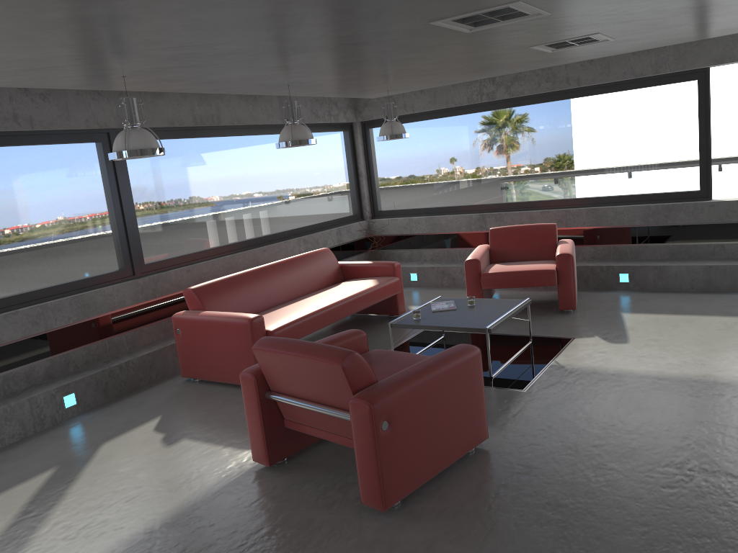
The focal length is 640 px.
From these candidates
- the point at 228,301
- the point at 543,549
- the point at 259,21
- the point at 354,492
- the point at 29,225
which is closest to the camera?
the point at 543,549

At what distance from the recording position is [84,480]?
426cm

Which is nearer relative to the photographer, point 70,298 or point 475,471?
point 475,471

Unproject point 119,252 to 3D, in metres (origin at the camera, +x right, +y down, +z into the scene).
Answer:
(-2.49, -0.24, 6.38)

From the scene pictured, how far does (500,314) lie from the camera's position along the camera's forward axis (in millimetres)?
5596

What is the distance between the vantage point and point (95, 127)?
6.02 meters

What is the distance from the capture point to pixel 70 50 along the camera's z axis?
3474 millimetres

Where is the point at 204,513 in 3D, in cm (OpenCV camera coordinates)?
(-94, 136, 366)

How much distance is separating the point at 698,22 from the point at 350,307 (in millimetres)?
3931

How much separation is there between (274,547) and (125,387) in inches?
128

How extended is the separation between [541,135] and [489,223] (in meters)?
1.34

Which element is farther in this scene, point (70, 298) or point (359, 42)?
point (70, 298)

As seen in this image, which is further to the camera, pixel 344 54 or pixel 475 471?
pixel 344 54

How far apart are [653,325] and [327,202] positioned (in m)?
4.82

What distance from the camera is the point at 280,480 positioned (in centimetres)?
394

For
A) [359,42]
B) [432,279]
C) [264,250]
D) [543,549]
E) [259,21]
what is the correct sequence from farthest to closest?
1. [432,279]
2. [264,250]
3. [359,42]
4. [259,21]
5. [543,549]

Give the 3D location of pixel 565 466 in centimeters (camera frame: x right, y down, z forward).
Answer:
(114, 111, 371)

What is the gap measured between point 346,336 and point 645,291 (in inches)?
177

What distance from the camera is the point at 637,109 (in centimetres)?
770

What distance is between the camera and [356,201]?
386 inches

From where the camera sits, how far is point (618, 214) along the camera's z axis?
7896 mm

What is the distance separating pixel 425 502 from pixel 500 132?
6248 millimetres

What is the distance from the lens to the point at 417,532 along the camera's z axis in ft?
10.6
